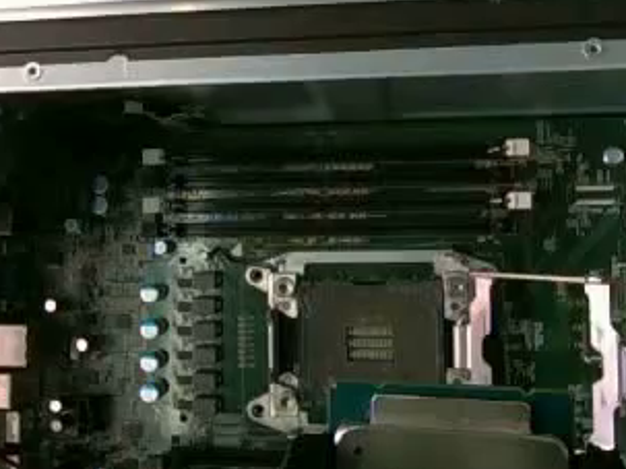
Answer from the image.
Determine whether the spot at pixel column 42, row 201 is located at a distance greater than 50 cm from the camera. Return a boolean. false
